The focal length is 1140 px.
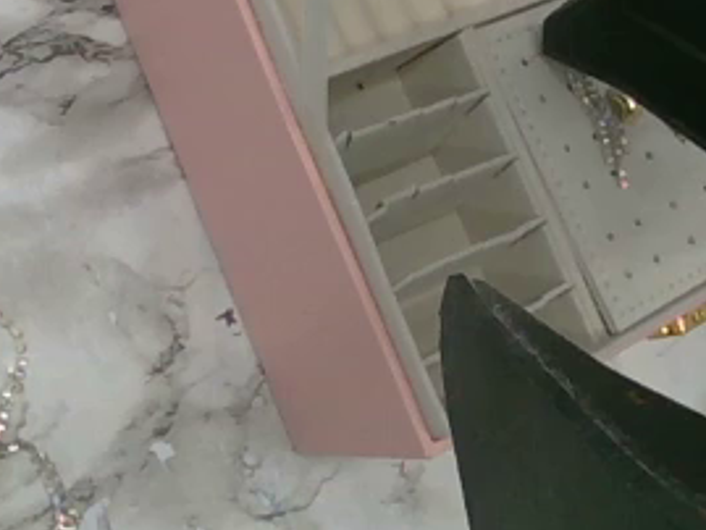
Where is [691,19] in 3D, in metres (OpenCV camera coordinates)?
(0.084, -0.062, 0.290)

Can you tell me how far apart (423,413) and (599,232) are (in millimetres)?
81

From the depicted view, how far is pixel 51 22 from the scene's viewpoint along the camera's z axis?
348 millimetres

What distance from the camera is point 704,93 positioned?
29.7 cm

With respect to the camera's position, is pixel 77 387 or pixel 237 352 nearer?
pixel 77 387

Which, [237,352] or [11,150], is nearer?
[11,150]

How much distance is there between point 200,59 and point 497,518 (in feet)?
0.73

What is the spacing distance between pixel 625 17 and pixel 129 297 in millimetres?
166

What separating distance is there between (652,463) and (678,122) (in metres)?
0.23

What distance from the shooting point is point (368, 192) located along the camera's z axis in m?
0.34

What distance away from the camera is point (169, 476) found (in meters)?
0.35

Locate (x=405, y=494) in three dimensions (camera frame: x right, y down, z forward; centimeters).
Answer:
(1.6, 7.5, 38.7)

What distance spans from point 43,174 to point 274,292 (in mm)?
80

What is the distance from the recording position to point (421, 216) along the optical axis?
0.33 meters

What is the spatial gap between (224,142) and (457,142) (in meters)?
0.07

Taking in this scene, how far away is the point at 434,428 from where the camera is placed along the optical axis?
301 mm

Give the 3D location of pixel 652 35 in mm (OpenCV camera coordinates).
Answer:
(77, -60, 303)

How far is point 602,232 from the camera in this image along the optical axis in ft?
1.11

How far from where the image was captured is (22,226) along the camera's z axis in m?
0.34

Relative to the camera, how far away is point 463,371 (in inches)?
5.50
